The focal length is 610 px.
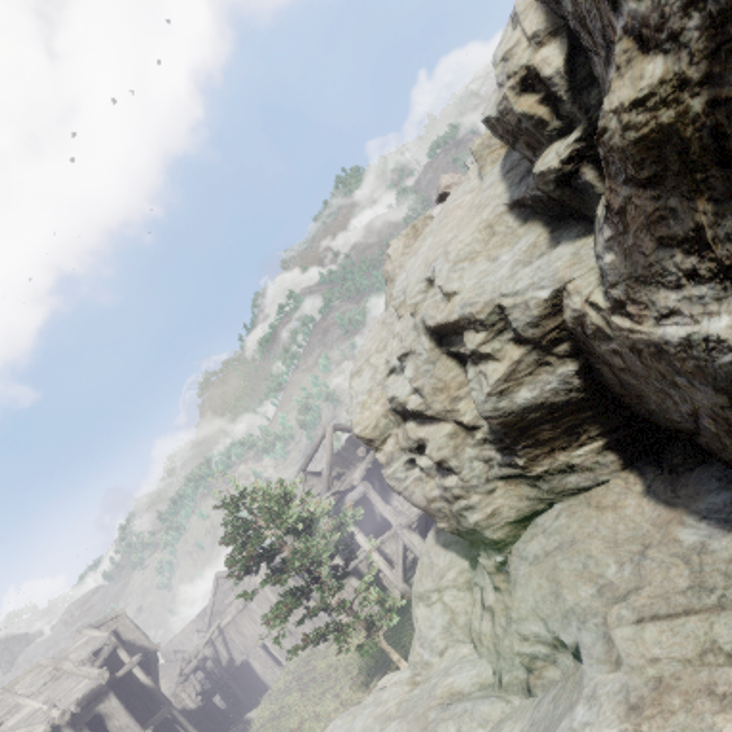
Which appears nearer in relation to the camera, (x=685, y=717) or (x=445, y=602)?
(x=685, y=717)

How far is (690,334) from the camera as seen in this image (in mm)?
3986

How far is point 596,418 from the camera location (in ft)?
22.1

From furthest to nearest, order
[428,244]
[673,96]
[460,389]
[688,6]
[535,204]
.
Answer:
[428,244], [460,389], [535,204], [673,96], [688,6]

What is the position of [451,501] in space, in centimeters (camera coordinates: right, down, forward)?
(113, 191, 846)

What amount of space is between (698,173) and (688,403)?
210cm

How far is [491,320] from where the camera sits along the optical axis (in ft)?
21.6

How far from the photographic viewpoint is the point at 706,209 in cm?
355

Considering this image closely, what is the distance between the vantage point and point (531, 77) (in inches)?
210

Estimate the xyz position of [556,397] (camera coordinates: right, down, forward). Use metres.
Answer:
(1.89, 0.38, 6.54)

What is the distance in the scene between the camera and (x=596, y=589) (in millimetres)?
6328

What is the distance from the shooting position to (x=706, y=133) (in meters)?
3.22

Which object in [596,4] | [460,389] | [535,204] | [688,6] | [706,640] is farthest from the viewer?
[460,389]

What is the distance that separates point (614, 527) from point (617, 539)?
0.16 meters

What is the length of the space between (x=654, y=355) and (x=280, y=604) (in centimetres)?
1379

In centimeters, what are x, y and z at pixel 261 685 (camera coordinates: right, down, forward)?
(-731, 2238, 3973)

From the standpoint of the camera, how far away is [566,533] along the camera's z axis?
7216 millimetres

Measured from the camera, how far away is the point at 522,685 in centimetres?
725

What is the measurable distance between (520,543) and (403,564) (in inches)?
749

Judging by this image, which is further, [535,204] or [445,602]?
[445,602]

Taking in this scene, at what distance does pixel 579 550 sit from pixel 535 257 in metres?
3.20

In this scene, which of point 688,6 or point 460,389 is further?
point 460,389

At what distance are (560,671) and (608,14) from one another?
6018 millimetres
